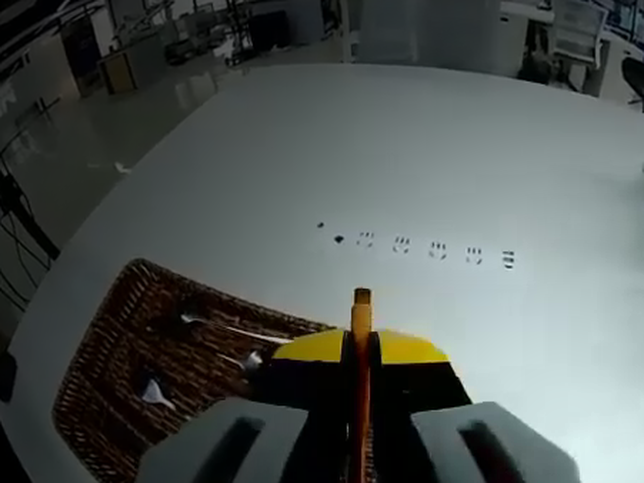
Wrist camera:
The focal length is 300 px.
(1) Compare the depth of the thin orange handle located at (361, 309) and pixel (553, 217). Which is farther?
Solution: Pixel (553, 217)
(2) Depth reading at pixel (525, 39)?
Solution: 67.3 inches
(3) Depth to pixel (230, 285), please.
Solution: 13.2 inches
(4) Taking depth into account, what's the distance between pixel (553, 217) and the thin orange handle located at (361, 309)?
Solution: 13.9 inches
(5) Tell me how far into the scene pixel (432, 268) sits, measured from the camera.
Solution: 12.2 inches
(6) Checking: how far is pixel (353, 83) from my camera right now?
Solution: 25.0 inches
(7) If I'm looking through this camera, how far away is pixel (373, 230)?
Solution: 14.0 inches
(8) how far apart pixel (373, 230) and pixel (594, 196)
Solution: 14.4 inches
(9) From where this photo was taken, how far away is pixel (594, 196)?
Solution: 12.7 inches
